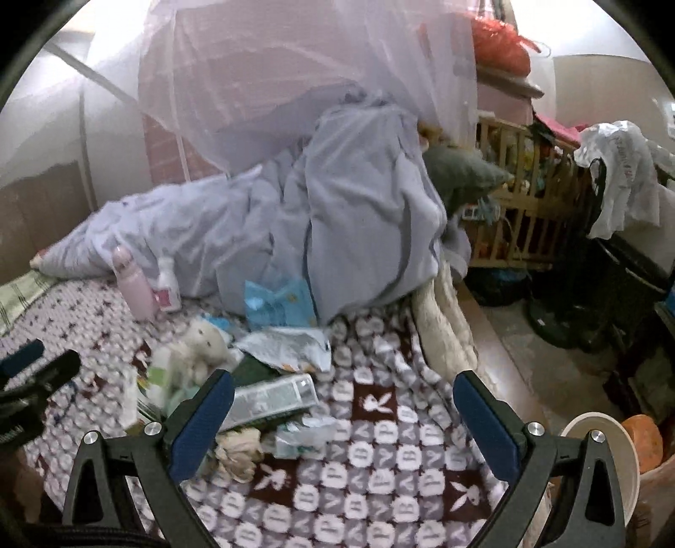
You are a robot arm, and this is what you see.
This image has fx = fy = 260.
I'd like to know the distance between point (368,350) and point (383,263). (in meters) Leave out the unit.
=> 0.11
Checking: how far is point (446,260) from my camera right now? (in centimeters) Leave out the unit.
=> 41
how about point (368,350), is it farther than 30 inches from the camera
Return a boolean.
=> false
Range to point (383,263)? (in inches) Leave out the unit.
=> 13
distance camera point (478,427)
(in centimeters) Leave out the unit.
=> 8
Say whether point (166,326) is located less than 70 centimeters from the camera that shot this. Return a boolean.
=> true
